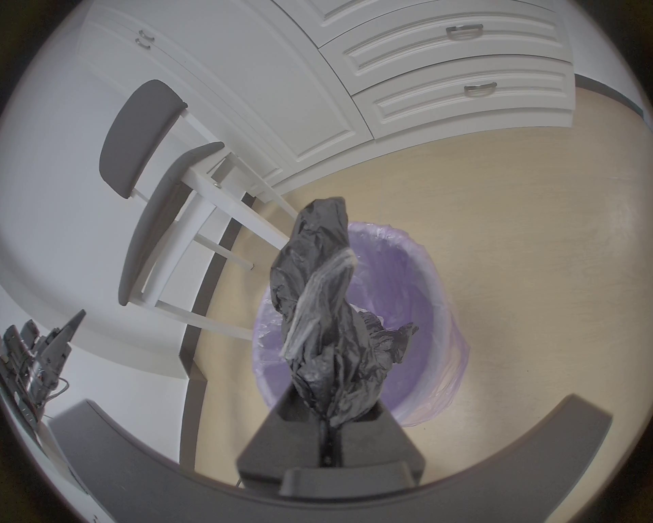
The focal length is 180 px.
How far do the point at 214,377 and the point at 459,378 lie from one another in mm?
891

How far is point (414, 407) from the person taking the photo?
9.3cm

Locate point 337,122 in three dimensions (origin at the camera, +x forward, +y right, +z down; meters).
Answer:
(0.532, 0.039, -0.499)

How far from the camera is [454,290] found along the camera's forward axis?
30.6 centimetres

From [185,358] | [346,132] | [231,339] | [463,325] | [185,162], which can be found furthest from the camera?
[185,358]

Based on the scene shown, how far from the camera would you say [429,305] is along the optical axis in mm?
125

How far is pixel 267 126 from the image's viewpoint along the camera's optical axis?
583 mm

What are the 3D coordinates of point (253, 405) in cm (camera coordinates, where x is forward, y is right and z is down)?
(44.7, -23.5, 46.2)

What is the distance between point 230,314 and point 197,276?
0.398m

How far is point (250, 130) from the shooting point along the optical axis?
606mm

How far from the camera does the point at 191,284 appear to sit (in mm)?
885

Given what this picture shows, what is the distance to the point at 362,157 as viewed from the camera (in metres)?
0.666

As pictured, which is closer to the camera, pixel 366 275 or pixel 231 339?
pixel 366 275

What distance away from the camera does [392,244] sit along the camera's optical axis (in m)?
0.165

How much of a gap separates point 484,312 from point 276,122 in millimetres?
861

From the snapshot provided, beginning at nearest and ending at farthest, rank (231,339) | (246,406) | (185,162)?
(185,162)
(246,406)
(231,339)

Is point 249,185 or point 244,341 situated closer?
point 244,341

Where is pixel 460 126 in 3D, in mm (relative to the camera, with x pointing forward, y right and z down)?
(413, 456, -459)

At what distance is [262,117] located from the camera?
0.548 meters

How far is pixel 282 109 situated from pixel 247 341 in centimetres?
87.1

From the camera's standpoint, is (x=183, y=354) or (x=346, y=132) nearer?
(x=346, y=132)

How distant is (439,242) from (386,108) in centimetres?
46.6

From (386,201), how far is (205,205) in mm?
479
